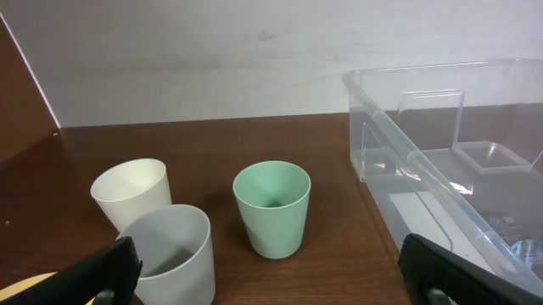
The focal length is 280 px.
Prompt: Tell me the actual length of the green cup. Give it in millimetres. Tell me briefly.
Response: Around 103 mm, longest side.

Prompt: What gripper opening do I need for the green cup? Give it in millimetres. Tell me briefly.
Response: The green cup: about 62 mm.

